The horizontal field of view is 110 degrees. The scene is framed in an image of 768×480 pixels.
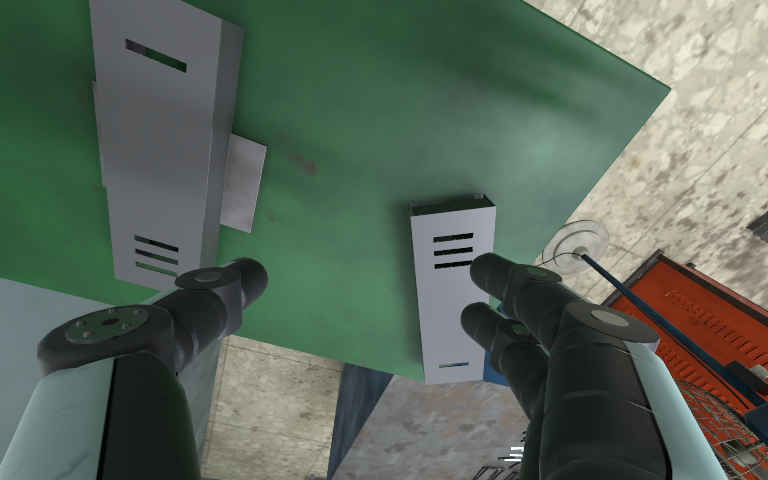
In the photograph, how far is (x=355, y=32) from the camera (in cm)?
24.1

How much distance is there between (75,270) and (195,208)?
24.5 cm

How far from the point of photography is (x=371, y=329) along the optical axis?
421mm

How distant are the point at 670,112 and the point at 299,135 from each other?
1.635 m

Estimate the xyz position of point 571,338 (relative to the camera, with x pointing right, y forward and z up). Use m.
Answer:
(0.053, 0.077, -0.028)

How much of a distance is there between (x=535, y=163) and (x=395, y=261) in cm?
19.8

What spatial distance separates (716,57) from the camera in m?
1.067

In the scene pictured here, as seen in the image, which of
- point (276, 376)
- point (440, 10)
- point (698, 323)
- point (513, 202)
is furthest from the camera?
point (276, 376)

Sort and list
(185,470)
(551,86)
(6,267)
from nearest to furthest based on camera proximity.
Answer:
(185,470)
(551,86)
(6,267)

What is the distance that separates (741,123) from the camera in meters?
1.187

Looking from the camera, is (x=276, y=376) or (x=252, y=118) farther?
(x=276, y=376)

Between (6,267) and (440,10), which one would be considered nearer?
(440,10)

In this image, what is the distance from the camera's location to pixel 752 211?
54.89 inches

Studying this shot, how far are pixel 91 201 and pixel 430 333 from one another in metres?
0.440

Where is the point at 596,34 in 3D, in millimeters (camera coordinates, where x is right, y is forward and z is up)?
(800, 1027, 773)

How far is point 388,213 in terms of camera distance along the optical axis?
1.070ft

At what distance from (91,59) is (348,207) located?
0.877 ft

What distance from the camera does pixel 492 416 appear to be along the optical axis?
1.098 m

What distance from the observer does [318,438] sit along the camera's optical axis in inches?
96.02

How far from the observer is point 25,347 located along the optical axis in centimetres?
48.7

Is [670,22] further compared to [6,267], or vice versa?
[670,22]

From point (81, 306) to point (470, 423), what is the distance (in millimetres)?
1290

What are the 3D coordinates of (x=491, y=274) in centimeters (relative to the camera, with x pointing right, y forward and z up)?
(5.3, 13.6, -1.7)
